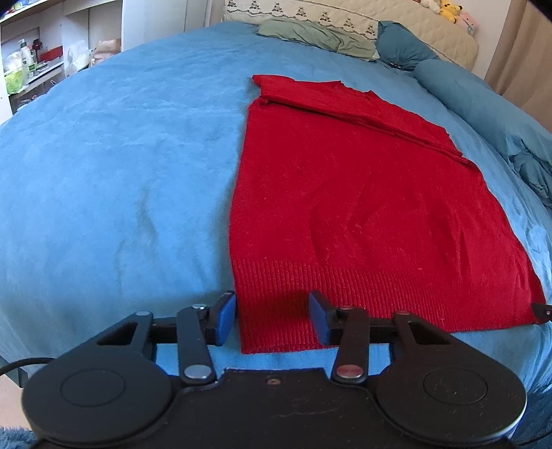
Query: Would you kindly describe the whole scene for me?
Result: A red garment with a ribbed edge is laid out on a bed covered in blue fabric, with black gripper fingers in the foreground. Pillows and a light patterned headboard are at the far end of the bed. White shelving holding a few items stands at the left, and a beige curtain hangs at the right.
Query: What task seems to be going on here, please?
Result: Folding a garment
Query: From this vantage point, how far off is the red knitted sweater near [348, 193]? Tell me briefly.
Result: Roughly 0.23 metres from the viewpoint.
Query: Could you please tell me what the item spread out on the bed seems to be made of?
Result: Soft knitted fabric
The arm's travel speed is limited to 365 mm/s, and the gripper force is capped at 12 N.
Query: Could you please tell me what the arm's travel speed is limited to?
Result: The arm's travel speed is limited to 365 mm/s.
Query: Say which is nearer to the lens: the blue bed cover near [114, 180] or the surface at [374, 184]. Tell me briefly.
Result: The blue bed cover near [114, 180] is nearer.
